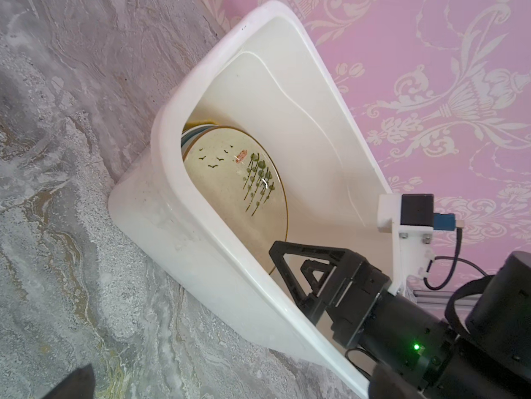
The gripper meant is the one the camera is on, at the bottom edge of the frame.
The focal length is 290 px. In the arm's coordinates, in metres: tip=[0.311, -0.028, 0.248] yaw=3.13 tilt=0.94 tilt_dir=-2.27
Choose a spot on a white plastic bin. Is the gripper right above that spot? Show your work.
White plastic bin: pixel (261, 86)
Spot straight below the gripper: (62, 320)
Gap right in the picture ≈ 0.155 m
Gap up in the picture ≈ 0.240 m
Picture right, in the arm's axes = (cos(yaw), sin(yaw)) = (cos(3.13), sin(3.13)) = (-1.000, 0.012)
Picture up, in the arm's axes = (-sin(yaw), cos(yaw)) = (-0.012, -1.000)
Move = gap right * picture right + gap up * picture up = 0.155 * (-1.000, 0.012) + 0.240 * (-0.012, -1.000) = (-0.158, -0.238) m
Target = tip + move = (0.311, -0.028) + (-0.158, -0.238) = (0.153, -0.266) m
Length of the move = sqrt((-0.158)^2 + (-0.238)^2) = 0.286 m
Lined up (within 0.02 m)? 0.286 >= 0.02, so no
